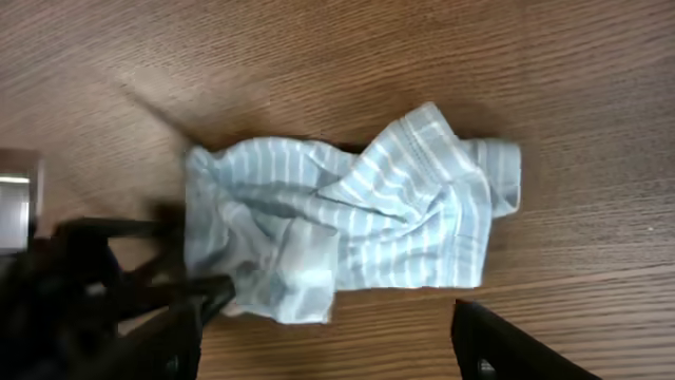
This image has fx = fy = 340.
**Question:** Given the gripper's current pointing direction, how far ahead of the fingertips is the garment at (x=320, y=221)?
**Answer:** The garment at (x=320, y=221) is 12 cm ahead.

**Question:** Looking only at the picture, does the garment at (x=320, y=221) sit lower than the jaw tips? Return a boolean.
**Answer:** False.

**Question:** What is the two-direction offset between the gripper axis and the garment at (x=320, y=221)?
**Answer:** You'd move 1 cm to the left and 4 cm down.

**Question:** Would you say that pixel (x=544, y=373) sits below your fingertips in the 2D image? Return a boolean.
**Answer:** True.

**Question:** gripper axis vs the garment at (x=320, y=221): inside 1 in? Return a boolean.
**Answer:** False

